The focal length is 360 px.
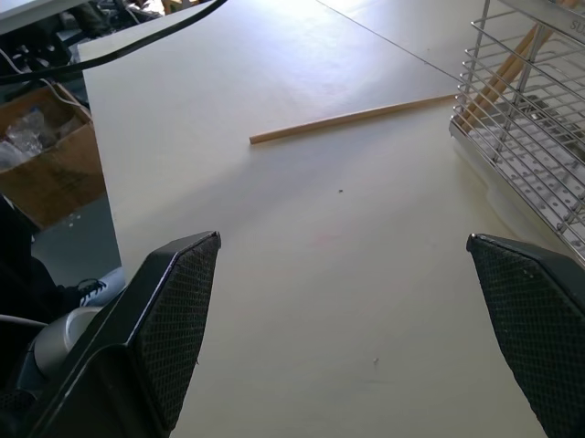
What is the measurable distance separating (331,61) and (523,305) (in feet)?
1.498

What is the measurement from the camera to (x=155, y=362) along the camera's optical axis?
6.3 centimetres

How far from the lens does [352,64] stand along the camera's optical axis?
0.463 meters

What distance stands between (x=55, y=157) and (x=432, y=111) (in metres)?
1.353

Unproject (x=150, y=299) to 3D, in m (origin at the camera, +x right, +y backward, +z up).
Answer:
(-0.025, -0.064, -0.015)

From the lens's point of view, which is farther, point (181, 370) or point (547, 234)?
point (547, 234)

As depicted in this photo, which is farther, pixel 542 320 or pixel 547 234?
pixel 547 234

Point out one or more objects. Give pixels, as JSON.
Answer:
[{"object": "cardboard box", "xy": [47, 165]}]

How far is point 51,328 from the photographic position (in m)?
0.370

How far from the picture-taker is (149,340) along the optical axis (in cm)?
6.1

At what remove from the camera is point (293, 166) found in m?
0.354

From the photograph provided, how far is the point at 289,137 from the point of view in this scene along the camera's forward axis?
383mm

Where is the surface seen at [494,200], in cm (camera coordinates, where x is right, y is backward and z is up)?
(16.6, -29.0, 1.4)

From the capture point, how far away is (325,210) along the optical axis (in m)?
0.311

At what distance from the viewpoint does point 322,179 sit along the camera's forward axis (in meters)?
0.337

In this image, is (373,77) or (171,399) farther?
(373,77)

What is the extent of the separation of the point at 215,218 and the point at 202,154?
97 millimetres

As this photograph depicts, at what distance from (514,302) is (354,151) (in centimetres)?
28.7
